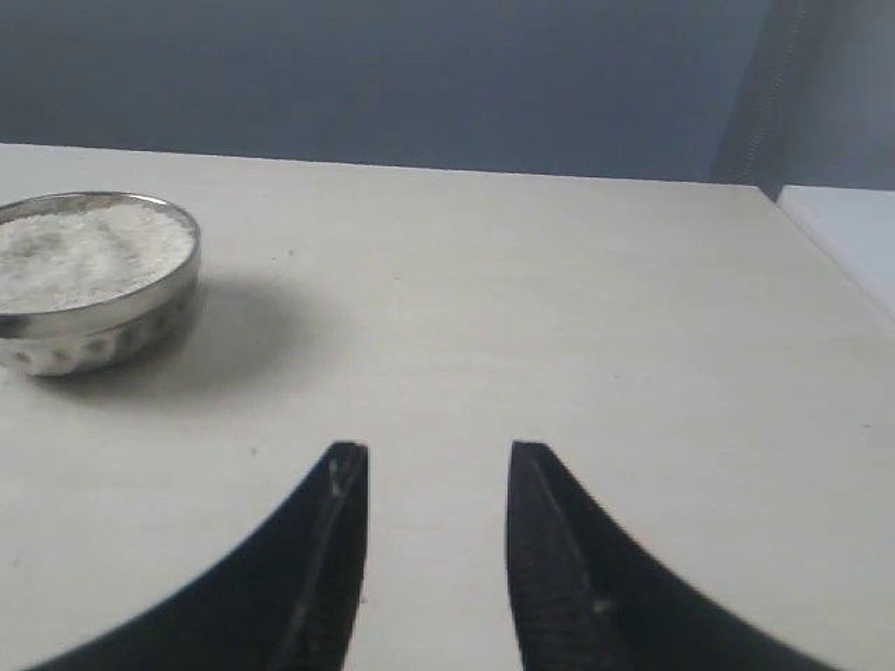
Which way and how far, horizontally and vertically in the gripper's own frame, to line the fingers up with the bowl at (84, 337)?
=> 17.9 centimeters to the left, 6.6 centimeters down
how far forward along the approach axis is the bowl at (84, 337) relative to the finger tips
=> ~22.4 centimeters
